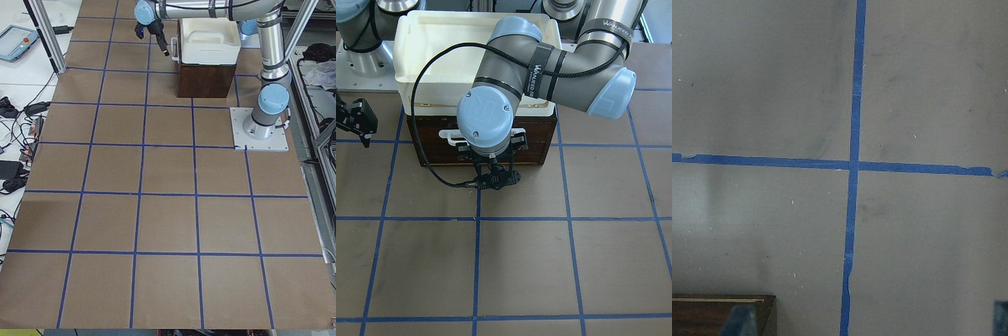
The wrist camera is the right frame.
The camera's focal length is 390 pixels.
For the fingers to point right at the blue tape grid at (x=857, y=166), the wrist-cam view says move up.
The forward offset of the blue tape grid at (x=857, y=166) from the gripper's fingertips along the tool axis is 0.276 meters.
